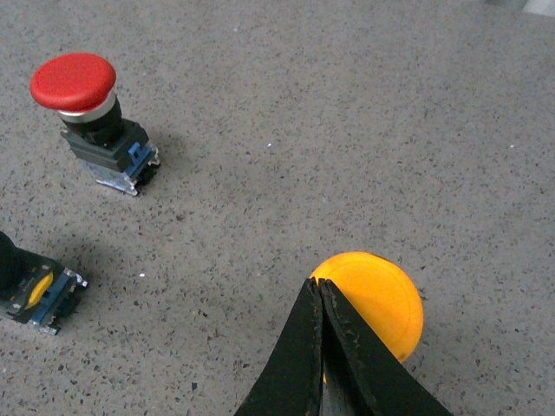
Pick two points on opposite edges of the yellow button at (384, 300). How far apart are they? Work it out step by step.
Actual size ~ 3.5 cm
Edge pixels: (336, 255), (421, 335)
Apparent size = sqrt((421 - 336)**2 + (335 - 255)**2) = 117 px
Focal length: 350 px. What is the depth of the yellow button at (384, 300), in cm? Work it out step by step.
Distance = focal length * actual size / apparent size = 350 * 3.5 / 117 = 10.5 cm
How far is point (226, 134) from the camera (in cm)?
25.2
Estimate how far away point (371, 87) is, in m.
0.281
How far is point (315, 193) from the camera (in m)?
0.225
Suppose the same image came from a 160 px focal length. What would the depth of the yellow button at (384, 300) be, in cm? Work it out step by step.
Distance = focal length * actual size / apparent size = 160 * 3.5 / 117 = 4.8 cm
